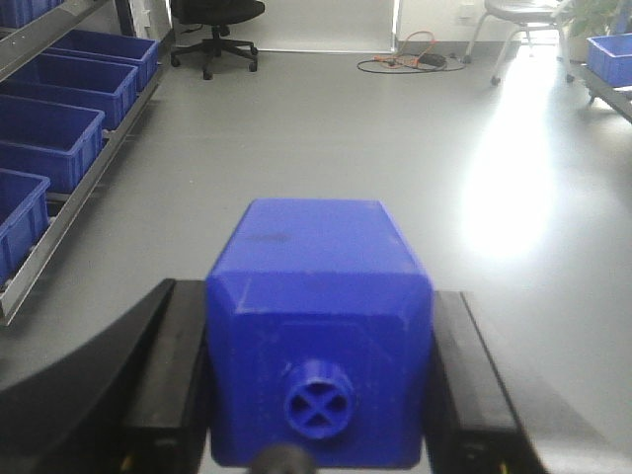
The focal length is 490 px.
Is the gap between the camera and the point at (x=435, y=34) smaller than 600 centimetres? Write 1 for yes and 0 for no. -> 1
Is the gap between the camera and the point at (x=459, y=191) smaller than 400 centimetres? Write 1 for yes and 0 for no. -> 1
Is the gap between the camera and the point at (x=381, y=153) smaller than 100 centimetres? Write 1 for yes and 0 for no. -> 0
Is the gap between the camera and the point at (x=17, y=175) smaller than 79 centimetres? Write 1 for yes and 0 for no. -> 0
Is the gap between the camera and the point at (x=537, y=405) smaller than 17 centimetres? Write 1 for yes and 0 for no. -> 1
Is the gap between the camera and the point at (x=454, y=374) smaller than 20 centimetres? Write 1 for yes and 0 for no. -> 1
